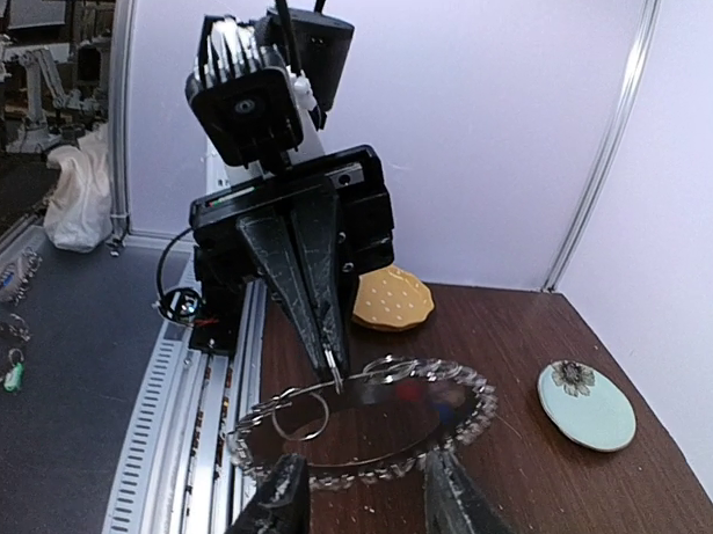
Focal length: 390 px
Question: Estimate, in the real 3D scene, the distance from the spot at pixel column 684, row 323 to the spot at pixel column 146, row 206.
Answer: ~1.054m

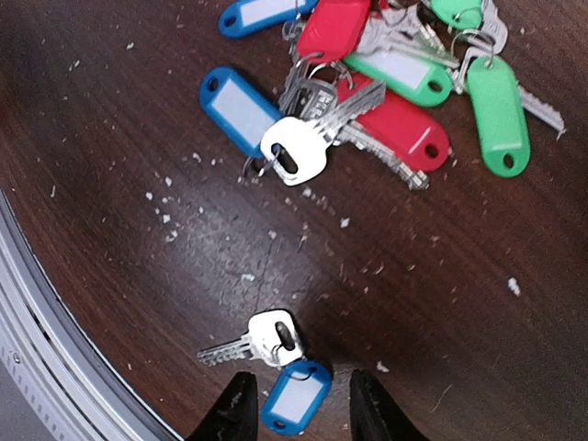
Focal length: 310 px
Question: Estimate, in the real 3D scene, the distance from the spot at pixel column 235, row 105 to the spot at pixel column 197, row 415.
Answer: ~0.156m

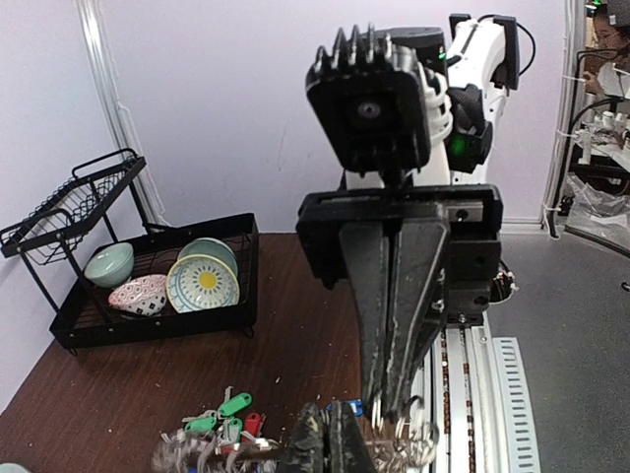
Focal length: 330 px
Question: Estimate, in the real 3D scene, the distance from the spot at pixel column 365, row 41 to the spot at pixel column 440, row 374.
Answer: ~0.422m

